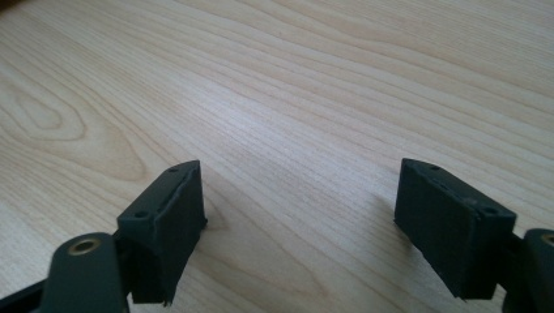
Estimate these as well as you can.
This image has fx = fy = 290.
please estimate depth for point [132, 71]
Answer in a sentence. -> The camera is separated from point [132, 71] by 142 millimeters.
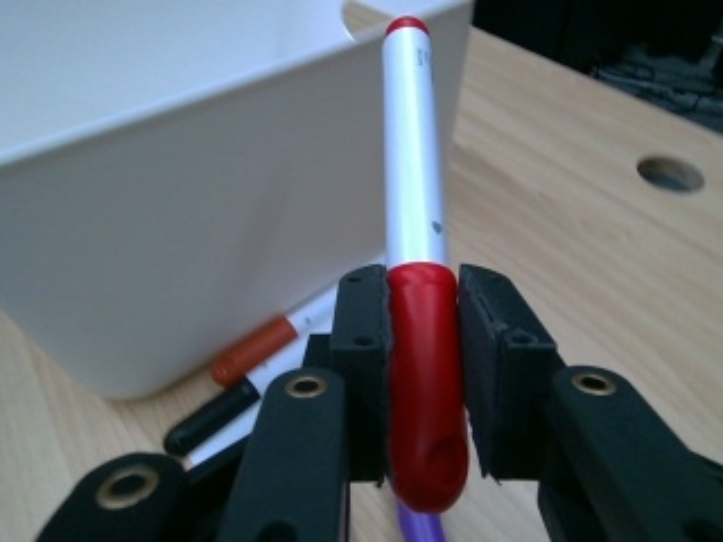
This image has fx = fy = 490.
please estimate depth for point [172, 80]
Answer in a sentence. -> The camera is separated from point [172, 80] by 332 millimeters.
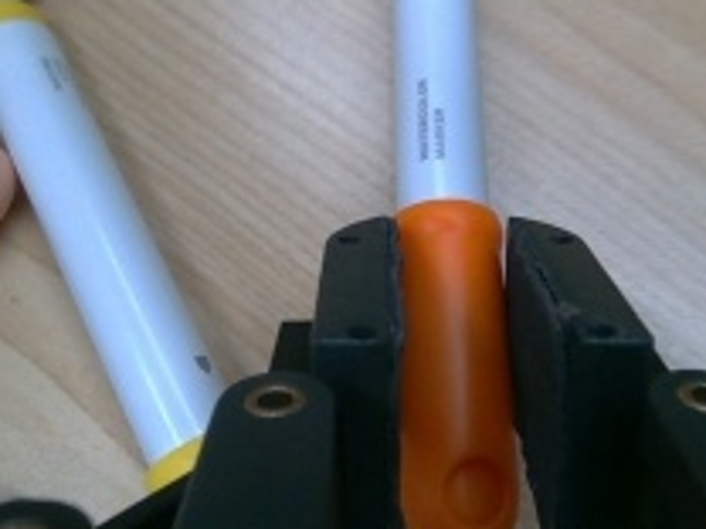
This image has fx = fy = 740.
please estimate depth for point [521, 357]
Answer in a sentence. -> The camera is separated from point [521, 357] by 85 millimeters.
